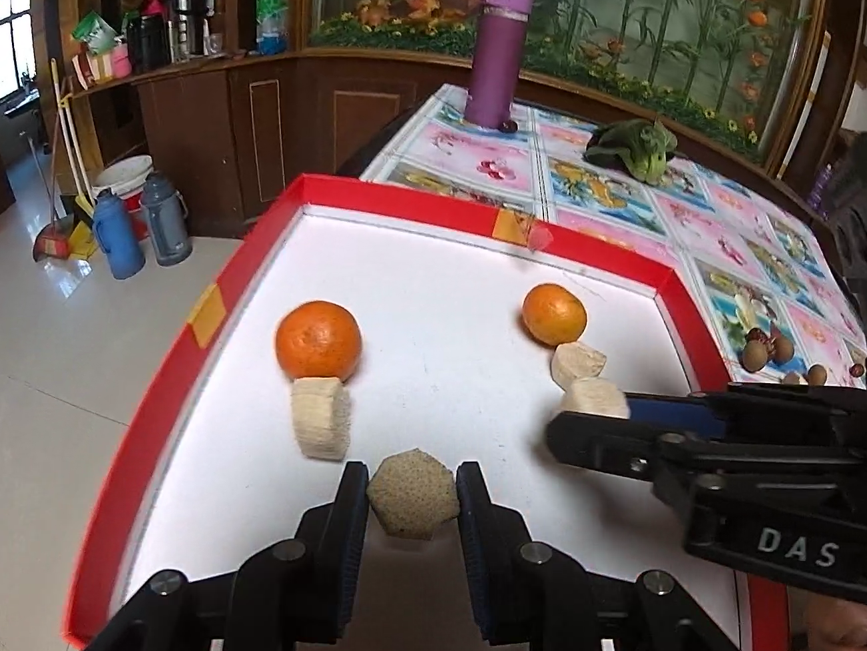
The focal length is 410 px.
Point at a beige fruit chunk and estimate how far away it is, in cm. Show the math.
Pixel: (319, 400)
Opposite edges: (320, 378), (320, 458)
Apparent span = 458 - 378 = 80 px
Actual span: about 2.7 cm
Distance = focal length * actual span / apparent span = 410 * 2.7 / 80 = 13.8 cm
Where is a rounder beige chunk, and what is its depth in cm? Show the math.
Pixel: (411, 491)
Opposite edges: (376, 513), (452, 477)
Apparent span = sqrt((452 - 376)^2 + (513 - 477)^2) = 84 px
Actual span: about 2.4 cm
Distance = focal length * actual span / apparent span = 410 * 2.4 / 84 = 11.7 cm
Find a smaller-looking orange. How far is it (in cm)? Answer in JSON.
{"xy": [552, 314], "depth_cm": 17.7}
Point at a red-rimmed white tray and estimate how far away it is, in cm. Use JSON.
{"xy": [208, 479], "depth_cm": 13.1}
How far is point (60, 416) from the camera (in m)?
0.90
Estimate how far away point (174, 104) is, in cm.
101.0
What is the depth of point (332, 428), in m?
0.13
